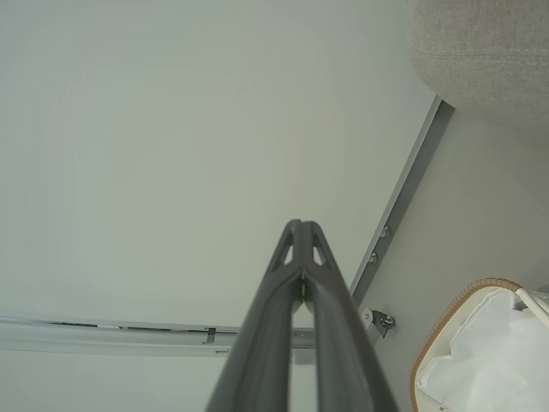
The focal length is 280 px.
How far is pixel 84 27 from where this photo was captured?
0.51m

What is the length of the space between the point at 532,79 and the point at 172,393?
2.771 feet

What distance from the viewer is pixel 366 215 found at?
0.74 m

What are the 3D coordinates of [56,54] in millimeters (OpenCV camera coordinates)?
(-402, -279, 523)

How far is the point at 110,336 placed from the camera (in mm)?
807

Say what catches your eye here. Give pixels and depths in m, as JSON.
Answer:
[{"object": "seat", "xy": [528, 58], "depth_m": 0.168}]

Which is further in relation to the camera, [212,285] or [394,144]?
[212,285]

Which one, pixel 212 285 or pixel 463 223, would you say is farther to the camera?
pixel 212 285

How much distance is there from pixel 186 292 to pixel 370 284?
57.0 centimetres

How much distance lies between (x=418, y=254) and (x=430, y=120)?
33.1 centimetres

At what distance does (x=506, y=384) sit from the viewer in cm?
37.7

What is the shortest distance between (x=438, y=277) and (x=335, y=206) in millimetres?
290

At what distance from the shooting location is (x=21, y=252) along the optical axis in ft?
2.32

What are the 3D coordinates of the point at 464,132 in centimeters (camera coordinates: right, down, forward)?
(42.9, -16.6, 60.1)

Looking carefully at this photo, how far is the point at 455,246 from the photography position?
58.1 cm

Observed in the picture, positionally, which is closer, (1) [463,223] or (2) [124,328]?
(1) [463,223]

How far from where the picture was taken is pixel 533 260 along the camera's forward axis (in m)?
0.42

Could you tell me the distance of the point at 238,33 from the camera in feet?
1.74
